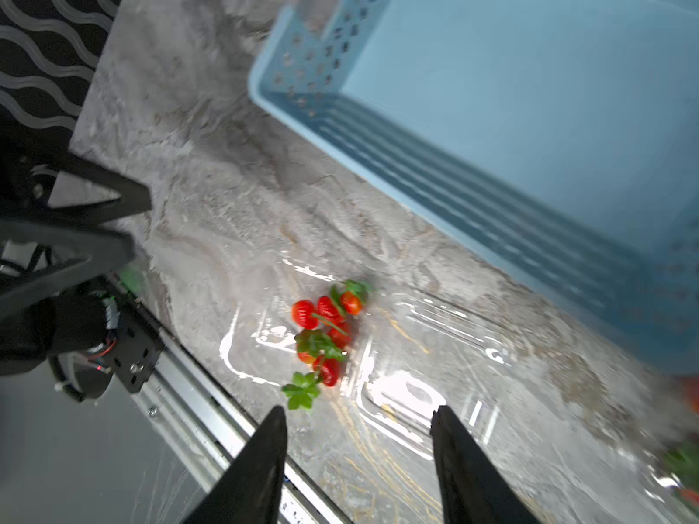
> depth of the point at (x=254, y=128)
32.6 centimeters.
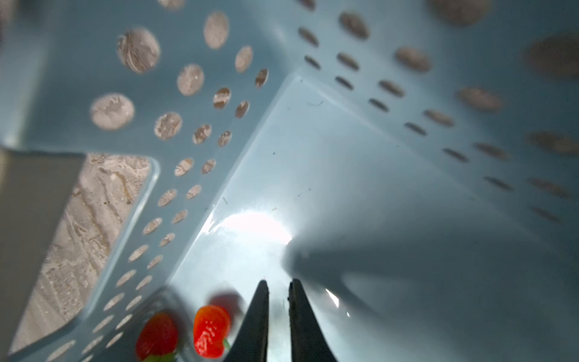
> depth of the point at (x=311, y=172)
10.2 centimeters.
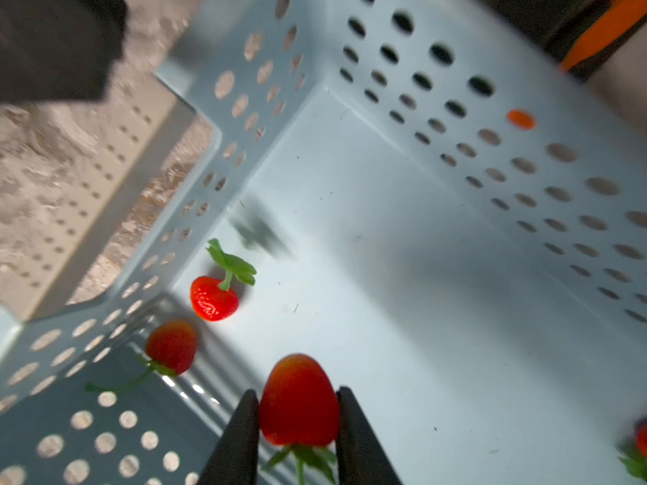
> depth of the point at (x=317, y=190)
16.2 centimeters.
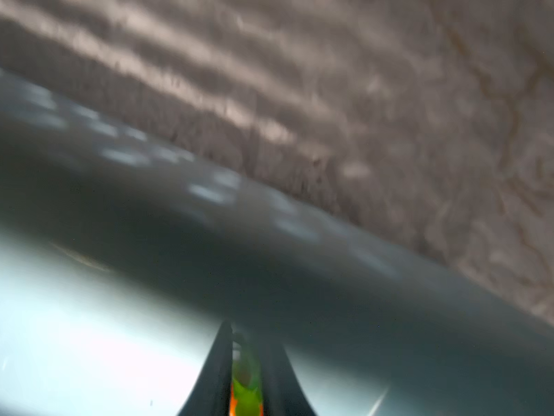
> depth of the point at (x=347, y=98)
8.9 centimeters.
